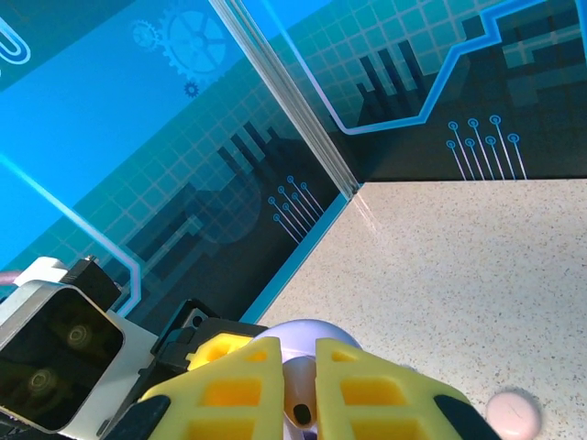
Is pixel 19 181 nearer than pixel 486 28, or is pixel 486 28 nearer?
pixel 486 28

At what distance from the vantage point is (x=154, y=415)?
0.190 feet

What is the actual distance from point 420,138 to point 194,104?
459mm

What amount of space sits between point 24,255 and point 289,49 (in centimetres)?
62.8

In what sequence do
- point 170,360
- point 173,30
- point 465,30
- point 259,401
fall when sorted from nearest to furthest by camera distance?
1. point 259,401
2. point 170,360
3. point 465,30
4. point 173,30

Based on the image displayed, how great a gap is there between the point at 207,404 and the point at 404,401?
3.7 cm

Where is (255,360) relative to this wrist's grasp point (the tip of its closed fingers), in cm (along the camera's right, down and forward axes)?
(-1.0, -0.4, -1.4)

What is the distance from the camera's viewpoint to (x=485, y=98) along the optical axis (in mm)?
565

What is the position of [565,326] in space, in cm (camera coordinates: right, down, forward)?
(32.1, 12.2, 42.1)

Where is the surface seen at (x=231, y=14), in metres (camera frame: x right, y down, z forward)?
(-0.130, -0.431, 0.732)

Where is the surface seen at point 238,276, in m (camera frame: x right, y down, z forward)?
(-0.129, 0.120, 0.816)

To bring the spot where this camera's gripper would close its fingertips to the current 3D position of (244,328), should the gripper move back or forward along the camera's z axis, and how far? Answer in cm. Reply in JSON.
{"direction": "forward", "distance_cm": 9.3}

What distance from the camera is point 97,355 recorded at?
15.0 cm

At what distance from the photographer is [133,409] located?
0.197ft

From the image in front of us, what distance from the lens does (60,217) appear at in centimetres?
60.9

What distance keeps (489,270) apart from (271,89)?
58.8 cm

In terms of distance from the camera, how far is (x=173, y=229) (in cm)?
72.4

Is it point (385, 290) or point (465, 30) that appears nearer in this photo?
point (465, 30)

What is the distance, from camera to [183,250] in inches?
29.08

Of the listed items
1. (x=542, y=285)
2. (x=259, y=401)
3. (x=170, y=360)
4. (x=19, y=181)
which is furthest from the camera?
(x=19, y=181)

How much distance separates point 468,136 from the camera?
63.6 centimetres

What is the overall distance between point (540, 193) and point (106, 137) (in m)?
0.75

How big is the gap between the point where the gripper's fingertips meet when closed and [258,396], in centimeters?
2.7

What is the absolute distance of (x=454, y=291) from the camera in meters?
0.54

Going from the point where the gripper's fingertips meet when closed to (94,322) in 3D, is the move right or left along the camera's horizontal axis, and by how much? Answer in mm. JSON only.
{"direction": "left", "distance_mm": 84}

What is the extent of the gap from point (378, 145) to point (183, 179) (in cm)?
42.7

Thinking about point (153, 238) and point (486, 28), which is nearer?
point (486, 28)
